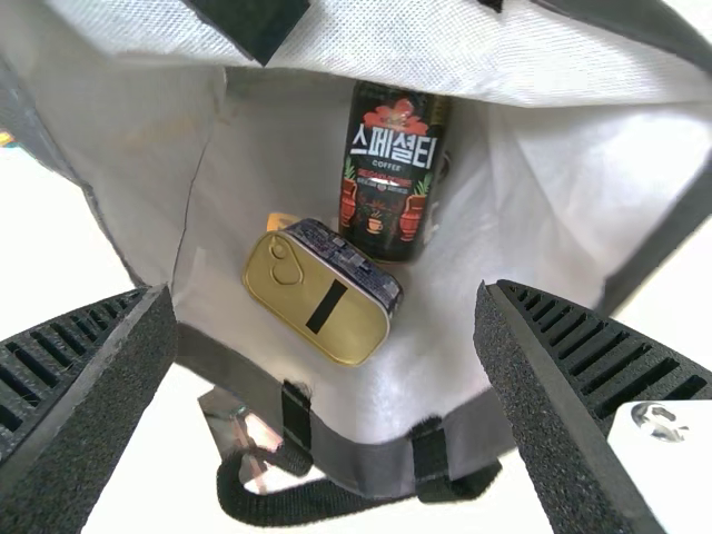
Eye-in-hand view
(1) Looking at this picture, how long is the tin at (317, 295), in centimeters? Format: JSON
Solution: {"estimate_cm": 10.1}
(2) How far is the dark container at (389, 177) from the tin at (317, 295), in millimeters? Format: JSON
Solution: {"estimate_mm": 91}
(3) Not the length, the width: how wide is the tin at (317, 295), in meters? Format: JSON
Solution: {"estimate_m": 0.070}
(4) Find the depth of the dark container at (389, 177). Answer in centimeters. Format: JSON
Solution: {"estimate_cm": 29.0}
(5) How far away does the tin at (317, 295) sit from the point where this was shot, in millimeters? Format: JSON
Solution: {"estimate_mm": 279}
